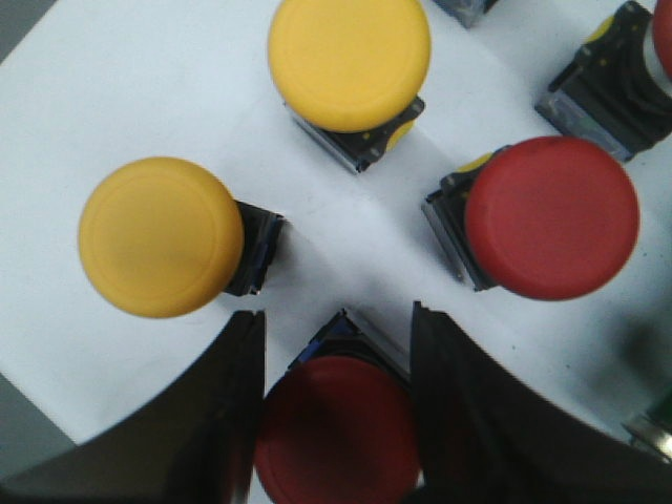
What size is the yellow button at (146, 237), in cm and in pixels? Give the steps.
Actual span ≈ 3.8 cm
Edges: (79, 237), (243, 237)
Span in the image = 243 - 79 = 164 px
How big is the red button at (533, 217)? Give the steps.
Actual span ≈ 3.7 cm
Edges: (465, 217), (637, 217)
Span in the image = 637 - 465 = 172 px
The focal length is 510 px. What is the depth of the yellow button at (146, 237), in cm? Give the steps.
Depth = focal length · actual span / span in the image = 510 · 3.8 / 164 = 11.8 cm
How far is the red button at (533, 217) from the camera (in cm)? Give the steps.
Depth = focal length · actual span / span in the image = 510 · 3.7 / 172 = 11.0 cm
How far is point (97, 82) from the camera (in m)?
0.196
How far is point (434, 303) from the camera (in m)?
0.190
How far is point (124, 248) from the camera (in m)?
0.121
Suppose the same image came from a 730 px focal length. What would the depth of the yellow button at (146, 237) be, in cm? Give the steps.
Depth = focal length · actual span / span in the image = 730 · 3.8 / 164 = 16.9 cm
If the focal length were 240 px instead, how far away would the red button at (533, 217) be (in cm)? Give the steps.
Depth = focal length · actual span / span in the image = 240 · 3.7 / 172 = 5.2 cm
